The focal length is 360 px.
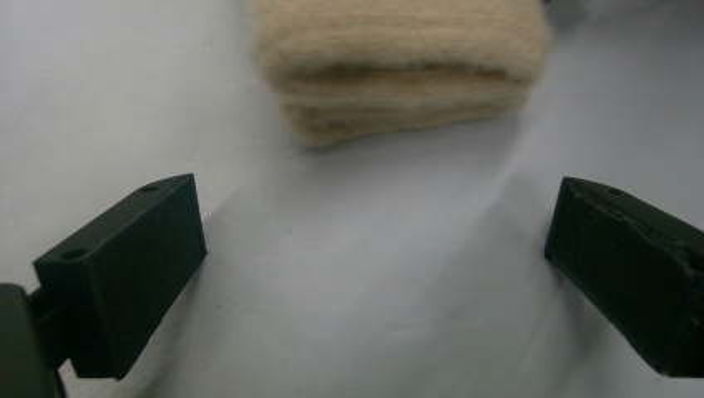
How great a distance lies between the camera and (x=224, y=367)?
0.08m

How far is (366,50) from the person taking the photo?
0.259 feet

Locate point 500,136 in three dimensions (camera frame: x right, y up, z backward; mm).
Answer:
(46, 20, -113)

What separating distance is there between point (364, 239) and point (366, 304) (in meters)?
0.02

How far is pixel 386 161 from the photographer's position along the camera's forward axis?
10.8 centimetres

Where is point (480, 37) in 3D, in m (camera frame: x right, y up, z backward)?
(0.029, 0.036, -0.080)

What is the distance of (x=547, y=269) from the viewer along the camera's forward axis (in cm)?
9.6

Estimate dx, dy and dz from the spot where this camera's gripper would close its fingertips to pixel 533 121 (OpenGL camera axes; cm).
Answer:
(4.8, 2.7, -0.4)

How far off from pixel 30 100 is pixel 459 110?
0.13 metres

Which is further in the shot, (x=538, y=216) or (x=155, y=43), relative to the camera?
(x=155, y=43)

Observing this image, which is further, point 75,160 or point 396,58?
point 75,160

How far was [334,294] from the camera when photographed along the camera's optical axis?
9.2 cm

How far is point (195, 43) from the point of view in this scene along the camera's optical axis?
125mm

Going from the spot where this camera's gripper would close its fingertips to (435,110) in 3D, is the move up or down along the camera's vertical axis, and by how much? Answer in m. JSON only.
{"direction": "up", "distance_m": 0.025}

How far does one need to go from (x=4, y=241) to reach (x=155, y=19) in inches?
3.42

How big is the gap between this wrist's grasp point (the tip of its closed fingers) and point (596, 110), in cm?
7.7

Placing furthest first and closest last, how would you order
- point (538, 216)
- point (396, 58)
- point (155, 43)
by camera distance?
point (155, 43), point (538, 216), point (396, 58)

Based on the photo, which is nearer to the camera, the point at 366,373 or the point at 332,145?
the point at 366,373

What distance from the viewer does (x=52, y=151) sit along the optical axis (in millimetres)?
107

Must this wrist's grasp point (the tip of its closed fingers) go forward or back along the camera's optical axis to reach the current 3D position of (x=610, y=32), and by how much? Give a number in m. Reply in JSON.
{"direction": "forward", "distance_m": 0.019}

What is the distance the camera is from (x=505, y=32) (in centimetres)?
8.1

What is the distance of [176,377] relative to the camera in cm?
8.3

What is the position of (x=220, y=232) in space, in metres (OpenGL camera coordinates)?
(-0.036, -0.009, -0.098)

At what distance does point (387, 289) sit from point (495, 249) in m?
0.03

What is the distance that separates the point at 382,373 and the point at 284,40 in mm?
79

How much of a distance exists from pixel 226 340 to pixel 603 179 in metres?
0.12

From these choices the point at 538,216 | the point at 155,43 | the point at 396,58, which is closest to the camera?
the point at 396,58
